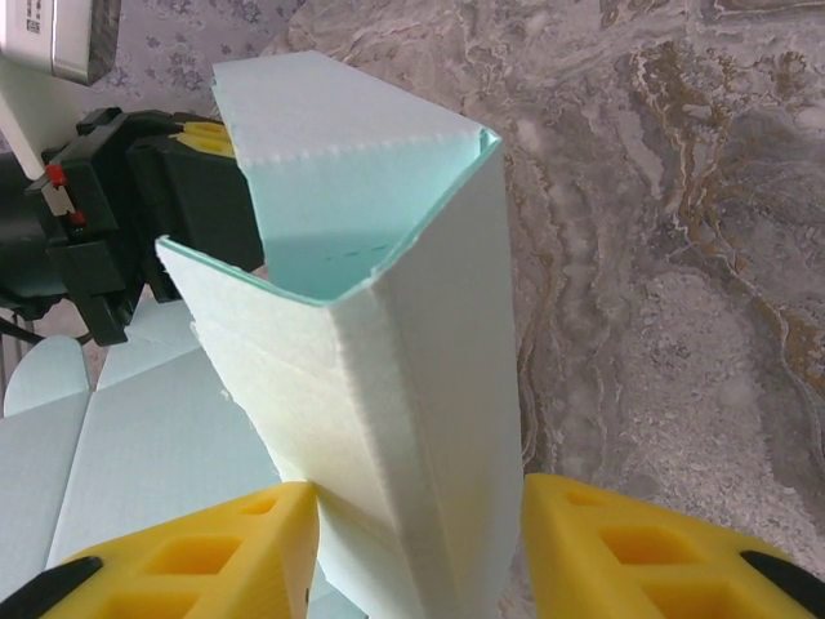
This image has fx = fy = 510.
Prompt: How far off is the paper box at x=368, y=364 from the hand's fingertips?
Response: Estimated at 45 millimeters.

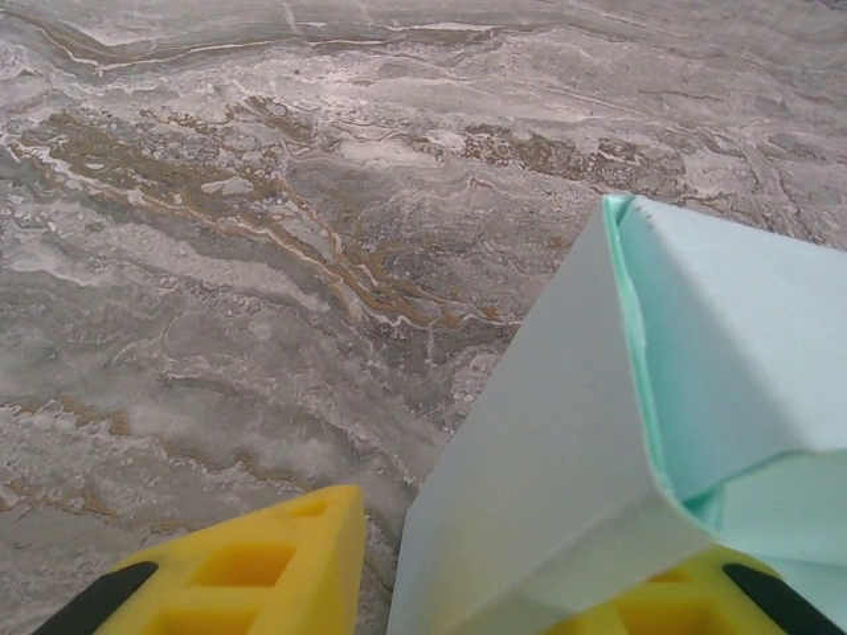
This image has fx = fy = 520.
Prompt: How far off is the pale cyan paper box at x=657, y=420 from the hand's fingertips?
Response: Estimated at 55 millimeters.

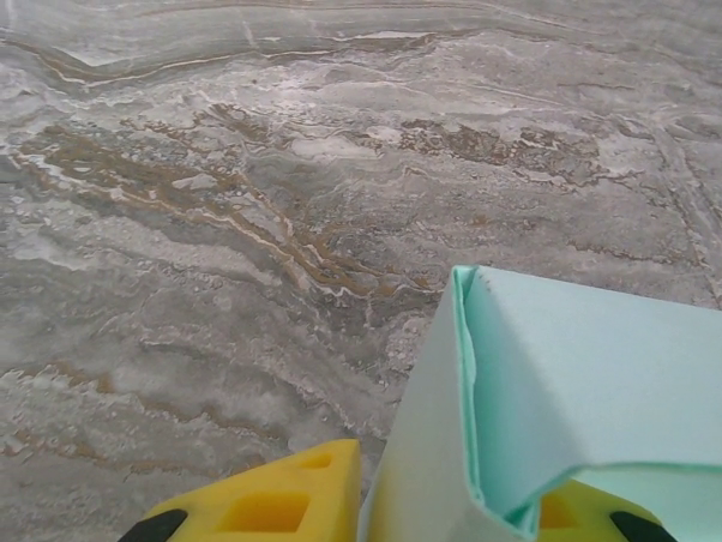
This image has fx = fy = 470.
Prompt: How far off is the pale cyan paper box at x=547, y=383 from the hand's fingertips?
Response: Estimated at 38 millimeters.

